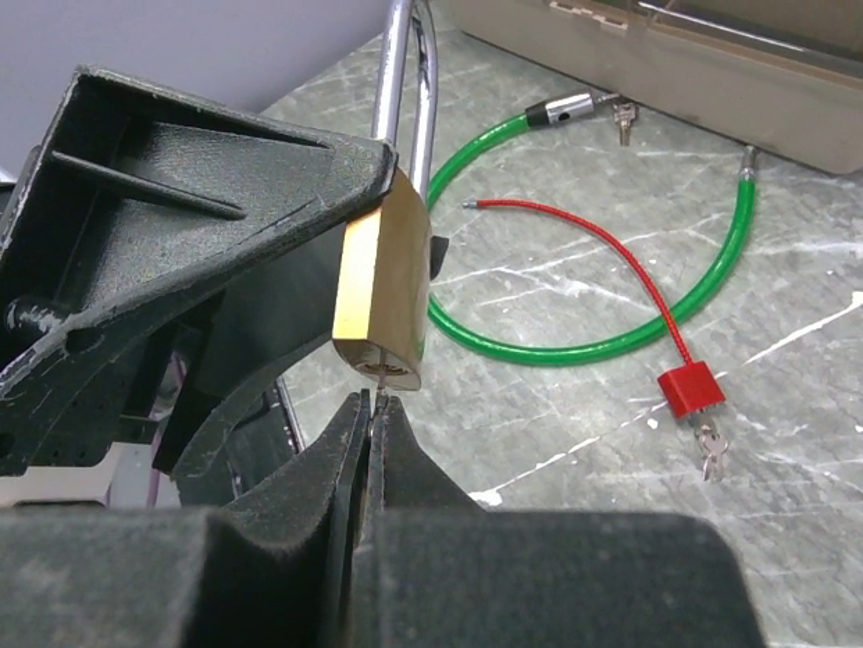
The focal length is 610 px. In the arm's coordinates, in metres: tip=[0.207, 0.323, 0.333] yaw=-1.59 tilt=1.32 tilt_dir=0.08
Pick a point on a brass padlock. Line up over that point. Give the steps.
Brass padlock: at (384, 278)
Spot straight below the gripper: (560, 539)
Offset right in the image ≈ 0.012 m, after correcting for the viewing angle (in raw pixels, the point is left of the landing spot)
Offset up in the image ≈ 0.022 m
Image right, in the arm's axes = (cos(yaw), sin(yaw)) = (cos(-1.59), sin(-1.59)) = (-0.019, -1.000)
Image up, in the arm's axes = (-sin(yaw), cos(yaw)) = (1.000, -0.019)
Move = offset right * image right + offset up * image up = 0.012 * (-0.019, -1.000) + 0.022 * (1.000, -0.019) = (0.022, -0.012) m
Target = tip + move = (0.207, 0.323) + (0.022, -0.012) = (0.229, 0.311) m
Distance to move = sqrt(0.022^2 + (-0.012)^2) = 0.025 m
Lined up before moving (within 0.02 m)? 0.025 >= 0.02, so no
